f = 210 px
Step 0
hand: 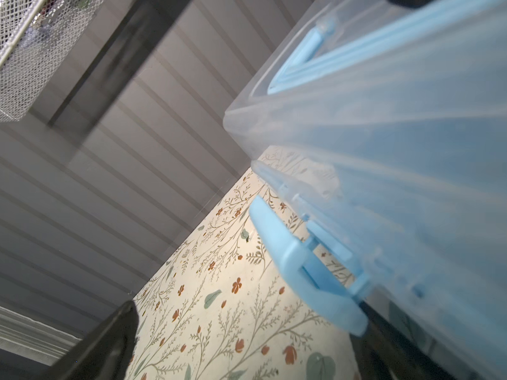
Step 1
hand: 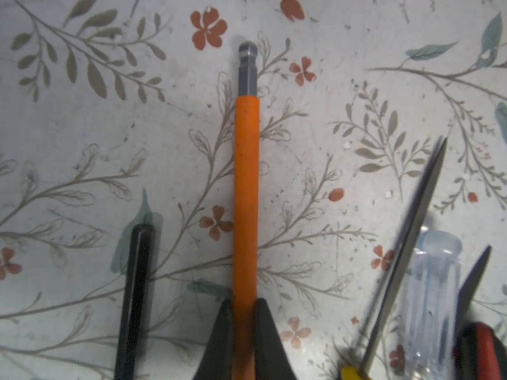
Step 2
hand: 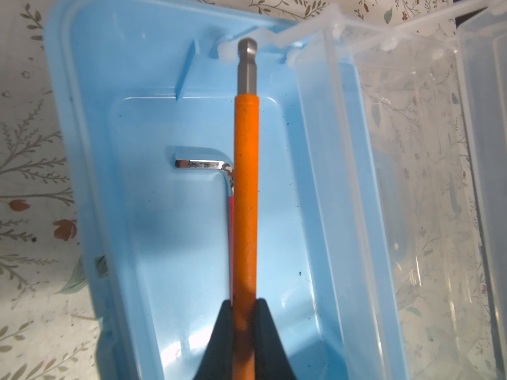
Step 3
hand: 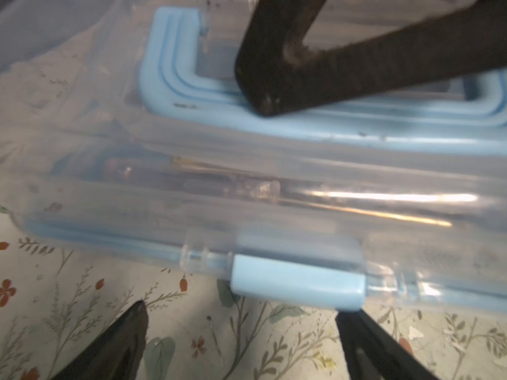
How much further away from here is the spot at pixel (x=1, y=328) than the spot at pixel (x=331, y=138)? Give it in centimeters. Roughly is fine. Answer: 7 cm
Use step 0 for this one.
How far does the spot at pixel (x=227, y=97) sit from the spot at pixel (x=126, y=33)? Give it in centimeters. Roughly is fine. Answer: 20 cm
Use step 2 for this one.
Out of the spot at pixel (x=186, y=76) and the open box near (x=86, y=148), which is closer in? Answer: the open box near (x=86, y=148)
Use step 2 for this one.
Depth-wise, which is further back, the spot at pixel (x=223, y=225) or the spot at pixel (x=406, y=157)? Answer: the spot at pixel (x=406, y=157)
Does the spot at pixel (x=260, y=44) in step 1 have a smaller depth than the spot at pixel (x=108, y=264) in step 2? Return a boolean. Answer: false
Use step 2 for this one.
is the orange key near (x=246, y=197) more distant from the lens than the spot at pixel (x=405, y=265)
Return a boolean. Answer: false
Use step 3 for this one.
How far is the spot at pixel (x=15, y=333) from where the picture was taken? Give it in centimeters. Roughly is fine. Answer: 14 cm
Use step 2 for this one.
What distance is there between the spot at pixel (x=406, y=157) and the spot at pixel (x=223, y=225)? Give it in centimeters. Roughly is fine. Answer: 27 cm
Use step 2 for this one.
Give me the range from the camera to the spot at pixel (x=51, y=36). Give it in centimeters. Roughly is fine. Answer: 7 cm
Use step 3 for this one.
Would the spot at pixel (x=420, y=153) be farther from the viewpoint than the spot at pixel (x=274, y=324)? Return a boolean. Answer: false
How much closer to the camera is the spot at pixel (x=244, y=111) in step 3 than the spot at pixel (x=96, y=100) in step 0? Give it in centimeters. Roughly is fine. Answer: 32 cm
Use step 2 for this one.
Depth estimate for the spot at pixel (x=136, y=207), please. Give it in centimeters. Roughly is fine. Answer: 14 cm
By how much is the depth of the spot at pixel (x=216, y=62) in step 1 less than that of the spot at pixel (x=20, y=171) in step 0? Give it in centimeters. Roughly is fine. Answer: 30 cm
